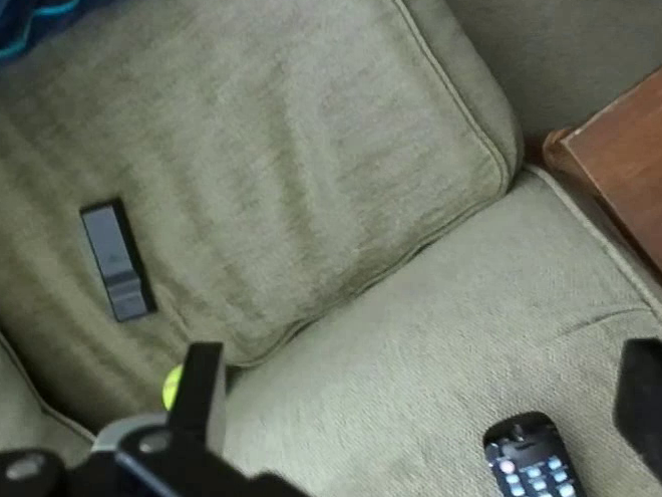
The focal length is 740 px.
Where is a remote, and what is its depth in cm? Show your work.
Position in the image: (538, 478)
Edges: (500, 490), (571, 462)
Size in pixels = √((571 − 500)² + (490 − 462)²) = 76 px
True size ≈ 4.8 cm
Distance from the camera = focal length × true size ÷ size in pixels = 740 × 4.8 ÷ 76 = 46.7 cm
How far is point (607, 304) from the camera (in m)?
0.54
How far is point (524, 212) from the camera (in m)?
0.68
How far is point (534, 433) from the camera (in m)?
0.47
